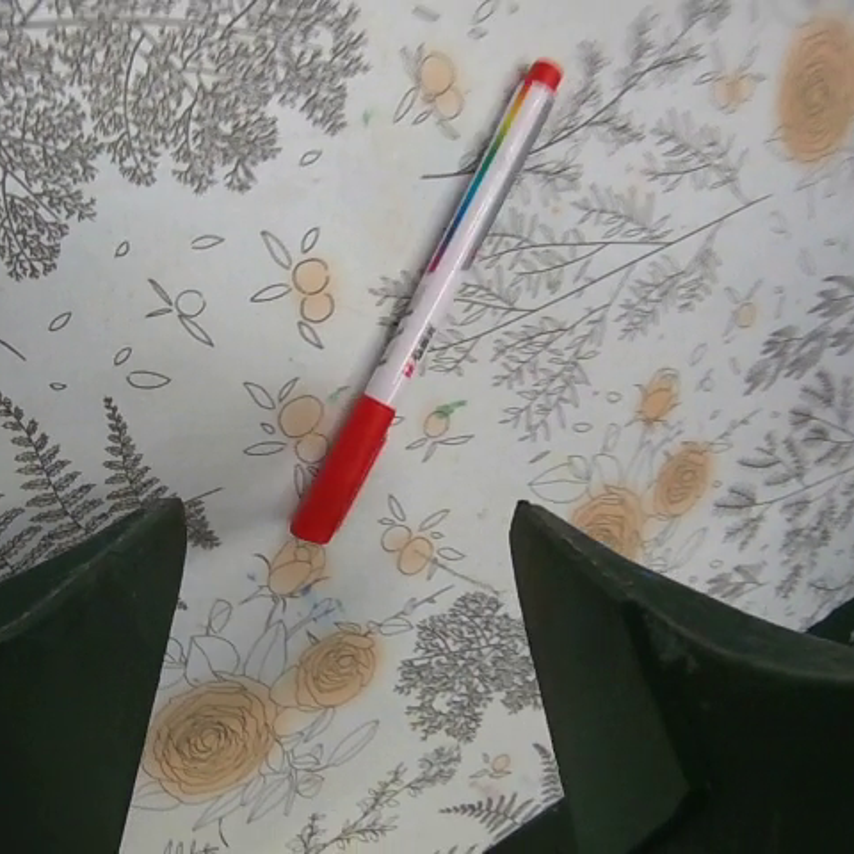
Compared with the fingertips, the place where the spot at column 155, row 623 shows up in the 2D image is lower.
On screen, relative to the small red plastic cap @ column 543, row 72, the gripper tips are lower.
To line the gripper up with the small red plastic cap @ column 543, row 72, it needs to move 51mm right.
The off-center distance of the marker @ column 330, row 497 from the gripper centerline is 5mm left.
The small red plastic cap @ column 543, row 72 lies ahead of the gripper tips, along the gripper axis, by 111mm.
